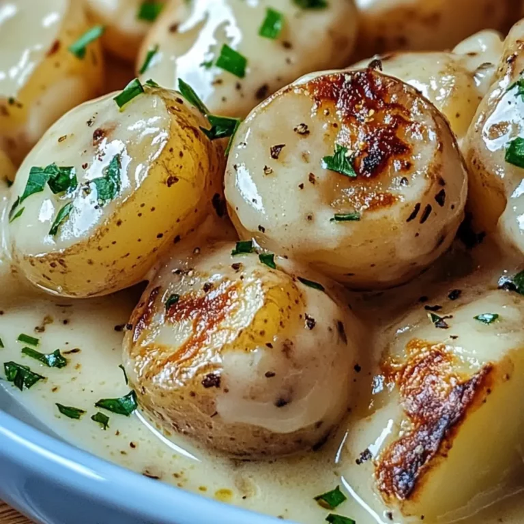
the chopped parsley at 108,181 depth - 21.0 centimeters.
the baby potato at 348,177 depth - 20.4 centimeters.
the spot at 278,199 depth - 20.6 centimeters.
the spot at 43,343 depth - 22.5 centimeters.
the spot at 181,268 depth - 21.2 centimeters.
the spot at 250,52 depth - 25.2 centimeters.
